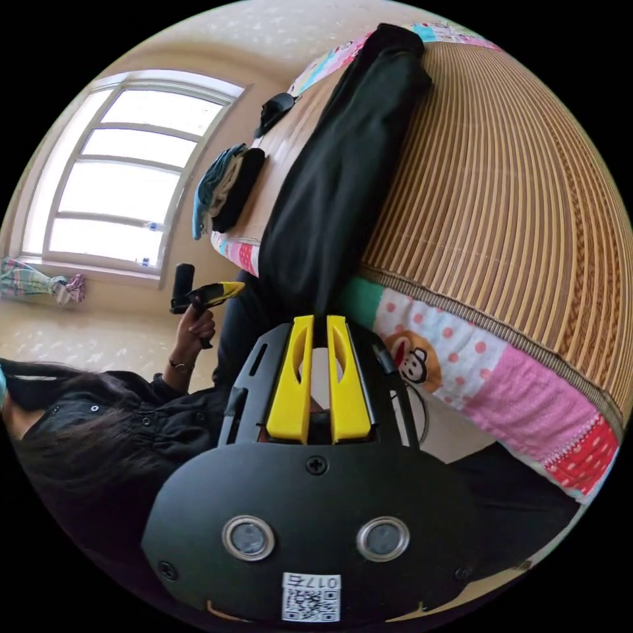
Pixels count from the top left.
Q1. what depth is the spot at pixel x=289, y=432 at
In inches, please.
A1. 2.3 inches

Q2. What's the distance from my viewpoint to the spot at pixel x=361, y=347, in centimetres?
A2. 9.3 centimetres

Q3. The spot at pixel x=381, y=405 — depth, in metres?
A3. 0.066 metres

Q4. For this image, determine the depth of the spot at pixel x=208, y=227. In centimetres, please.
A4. 57.3 centimetres

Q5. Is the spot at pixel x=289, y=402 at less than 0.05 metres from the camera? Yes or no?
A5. No

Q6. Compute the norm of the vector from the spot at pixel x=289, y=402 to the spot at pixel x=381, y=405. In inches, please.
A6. 1.4 inches

